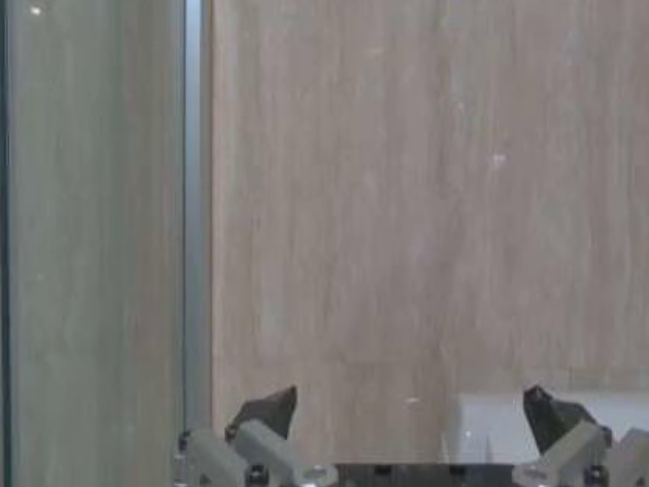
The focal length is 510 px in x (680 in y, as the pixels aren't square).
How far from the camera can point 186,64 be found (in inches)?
29.19

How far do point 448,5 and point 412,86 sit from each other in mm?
108

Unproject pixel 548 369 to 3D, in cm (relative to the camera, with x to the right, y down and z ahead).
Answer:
(32.7, 13.9, 70.5)

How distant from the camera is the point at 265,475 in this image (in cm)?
12.2

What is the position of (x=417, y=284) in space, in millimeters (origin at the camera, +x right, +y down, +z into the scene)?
(137, 47, 739)

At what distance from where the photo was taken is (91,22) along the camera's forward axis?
30.53 inches

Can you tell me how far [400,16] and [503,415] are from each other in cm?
45.8

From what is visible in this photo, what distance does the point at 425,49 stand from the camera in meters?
0.75

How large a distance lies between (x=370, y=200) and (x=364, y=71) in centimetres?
14.6

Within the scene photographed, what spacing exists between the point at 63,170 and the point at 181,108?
0.19m

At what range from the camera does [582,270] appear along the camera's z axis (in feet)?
2.31

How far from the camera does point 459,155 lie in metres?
0.74

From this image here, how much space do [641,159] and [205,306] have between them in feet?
2.16

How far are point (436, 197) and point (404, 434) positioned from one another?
0.27 m

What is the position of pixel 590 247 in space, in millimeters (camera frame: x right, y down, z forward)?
(391, 5, 703)

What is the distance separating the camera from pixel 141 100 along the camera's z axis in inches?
29.69

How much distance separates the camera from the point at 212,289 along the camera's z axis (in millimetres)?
763

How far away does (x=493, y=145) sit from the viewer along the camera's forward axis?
73.4 cm
